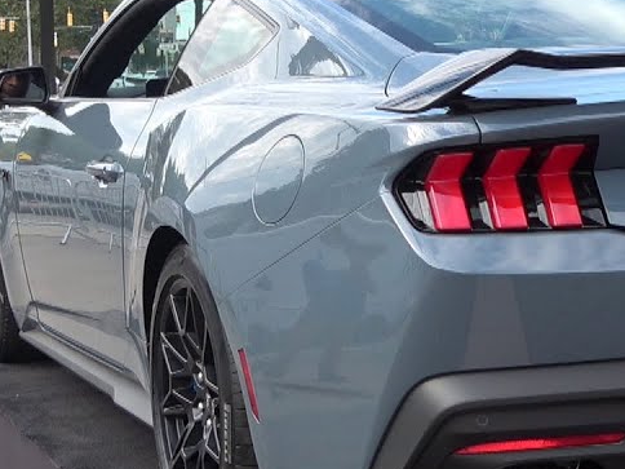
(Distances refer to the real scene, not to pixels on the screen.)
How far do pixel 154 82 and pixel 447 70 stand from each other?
172 cm

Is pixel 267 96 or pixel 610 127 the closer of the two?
pixel 610 127

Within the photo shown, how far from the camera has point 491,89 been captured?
2950mm

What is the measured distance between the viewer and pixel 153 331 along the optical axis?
150 inches

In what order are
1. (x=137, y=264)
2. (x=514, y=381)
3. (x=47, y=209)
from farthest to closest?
(x=47, y=209), (x=137, y=264), (x=514, y=381)

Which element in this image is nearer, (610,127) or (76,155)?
(610,127)

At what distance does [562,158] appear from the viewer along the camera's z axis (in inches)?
112

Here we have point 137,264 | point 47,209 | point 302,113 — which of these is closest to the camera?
point 302,113

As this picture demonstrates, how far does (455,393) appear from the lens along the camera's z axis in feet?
9.05

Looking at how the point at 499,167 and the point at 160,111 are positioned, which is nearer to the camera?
the point at 499,167

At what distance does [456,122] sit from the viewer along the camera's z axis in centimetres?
283

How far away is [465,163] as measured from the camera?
2.83m

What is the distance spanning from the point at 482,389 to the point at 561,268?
24 centimetres

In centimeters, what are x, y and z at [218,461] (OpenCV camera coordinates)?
(-19, 47, 343)

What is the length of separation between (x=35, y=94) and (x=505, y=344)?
2.83 meters

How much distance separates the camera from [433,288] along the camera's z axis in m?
2.75

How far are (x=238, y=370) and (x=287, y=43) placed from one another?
0.85 m

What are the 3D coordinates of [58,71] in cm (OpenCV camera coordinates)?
(-103, -66, 687)

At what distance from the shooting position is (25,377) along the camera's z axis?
217 inches

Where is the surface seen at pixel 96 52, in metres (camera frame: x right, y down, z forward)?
(-0.64, -0.54, 4.99)

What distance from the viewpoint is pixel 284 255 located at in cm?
312

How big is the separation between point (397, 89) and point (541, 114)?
1.33 feet

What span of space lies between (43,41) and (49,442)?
27164 mm
